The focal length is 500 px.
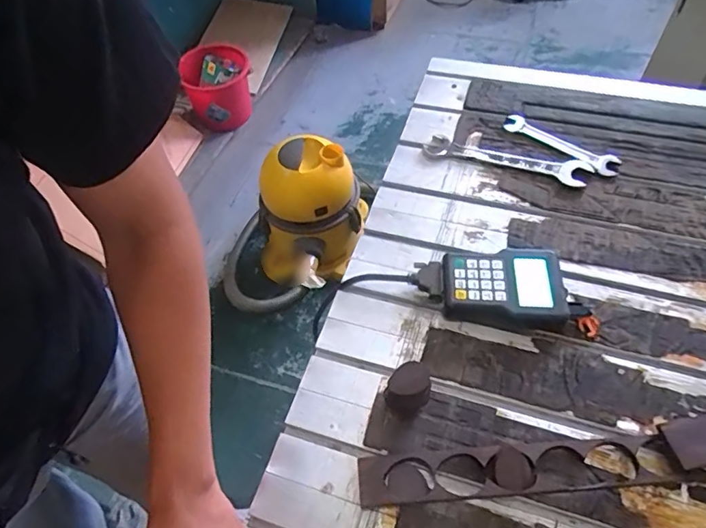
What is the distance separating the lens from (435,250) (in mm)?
702

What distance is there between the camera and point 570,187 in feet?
2.46

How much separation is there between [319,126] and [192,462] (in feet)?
6.07

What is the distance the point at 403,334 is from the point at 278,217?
2.846ft

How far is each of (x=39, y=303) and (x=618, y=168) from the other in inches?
30.55

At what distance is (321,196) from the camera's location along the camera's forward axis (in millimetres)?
1353

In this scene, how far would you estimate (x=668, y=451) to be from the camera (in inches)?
20.62

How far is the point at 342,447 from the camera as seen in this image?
1.830ft

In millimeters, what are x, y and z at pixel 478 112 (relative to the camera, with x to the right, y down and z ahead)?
(220, -266, 873)

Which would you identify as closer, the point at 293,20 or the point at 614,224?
the point at 614,224

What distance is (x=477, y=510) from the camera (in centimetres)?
50.8

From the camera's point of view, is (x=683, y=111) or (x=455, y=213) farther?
(x=683, y=111)

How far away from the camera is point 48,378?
45.4 cm

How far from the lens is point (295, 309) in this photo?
4.999ft

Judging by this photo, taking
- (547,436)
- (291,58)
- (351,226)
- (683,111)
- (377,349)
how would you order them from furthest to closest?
(291,58) → (351,226) → (683,111) → (377,349) → (547,436)

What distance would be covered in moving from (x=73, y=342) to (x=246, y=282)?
114.5 centimetres

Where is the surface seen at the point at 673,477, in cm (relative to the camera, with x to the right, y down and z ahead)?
(32.8, 21.9, 51.2)

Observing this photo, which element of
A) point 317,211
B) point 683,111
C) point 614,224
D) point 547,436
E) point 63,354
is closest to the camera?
point 63,354

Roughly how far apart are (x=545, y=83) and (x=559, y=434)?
647 millimetres

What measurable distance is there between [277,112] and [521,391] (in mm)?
1821

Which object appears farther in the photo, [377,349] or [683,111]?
[683,111]

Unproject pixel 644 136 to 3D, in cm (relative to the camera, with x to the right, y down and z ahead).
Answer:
(47.7, -20.8, 81.4)

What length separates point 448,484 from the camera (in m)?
0.53
